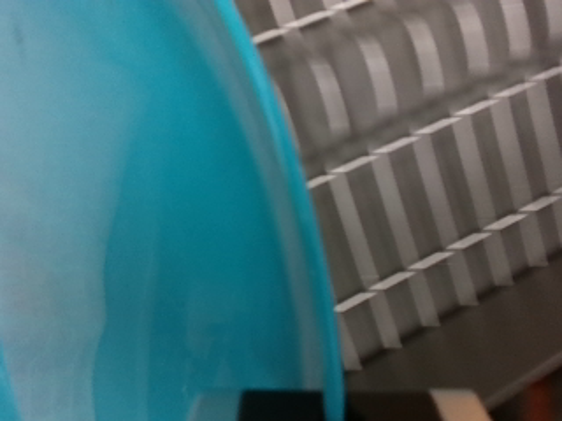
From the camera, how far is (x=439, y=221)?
372mm

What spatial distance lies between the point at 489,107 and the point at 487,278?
0.118 metres

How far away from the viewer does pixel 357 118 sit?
0.351 metres

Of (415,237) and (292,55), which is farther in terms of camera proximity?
(415,237)

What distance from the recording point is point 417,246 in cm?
37.1

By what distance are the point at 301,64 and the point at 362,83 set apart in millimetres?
43

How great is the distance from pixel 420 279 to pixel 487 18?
0.588ft

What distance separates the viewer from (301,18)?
33.2 centimetres

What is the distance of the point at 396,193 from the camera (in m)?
0.364

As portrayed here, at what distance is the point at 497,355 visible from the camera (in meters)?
0.310

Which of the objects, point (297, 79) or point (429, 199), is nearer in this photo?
point (297, 79)

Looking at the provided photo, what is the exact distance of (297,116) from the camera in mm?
339

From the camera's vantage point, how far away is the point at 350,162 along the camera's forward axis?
1.155 ft

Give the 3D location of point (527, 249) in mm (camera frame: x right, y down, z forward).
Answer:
(170, 29, 386)

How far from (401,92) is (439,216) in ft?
0.293

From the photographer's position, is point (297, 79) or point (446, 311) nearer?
point (297, 79)

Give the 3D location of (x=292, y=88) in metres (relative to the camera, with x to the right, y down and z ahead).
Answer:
(0.001, -0.076, 0.336)
